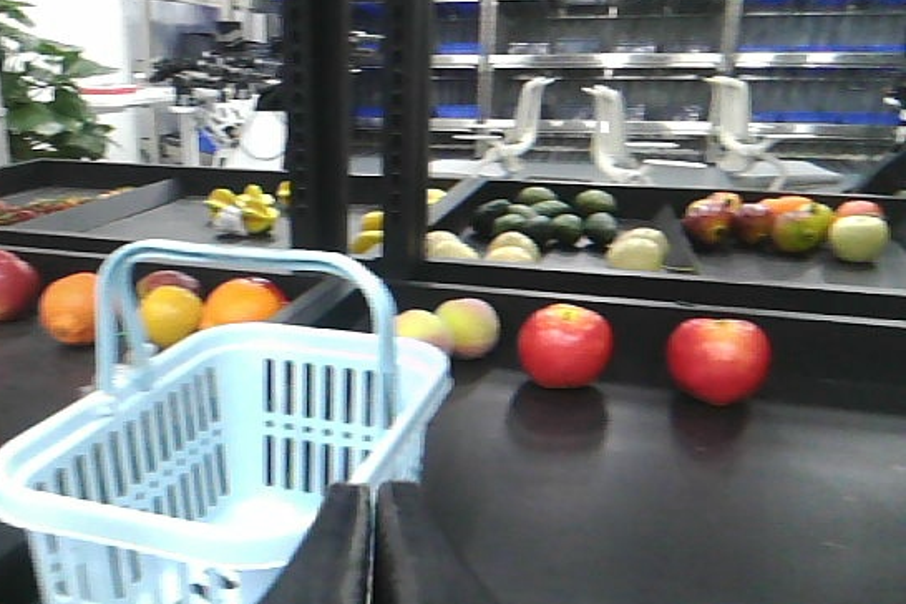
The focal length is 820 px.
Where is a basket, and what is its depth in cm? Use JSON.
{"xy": [163, 496], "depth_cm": 57.2}
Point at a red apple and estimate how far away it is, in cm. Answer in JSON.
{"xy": [0, 281], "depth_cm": 110.9}
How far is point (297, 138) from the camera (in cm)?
107.2
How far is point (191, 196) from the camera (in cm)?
203.4
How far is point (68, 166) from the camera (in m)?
2.139
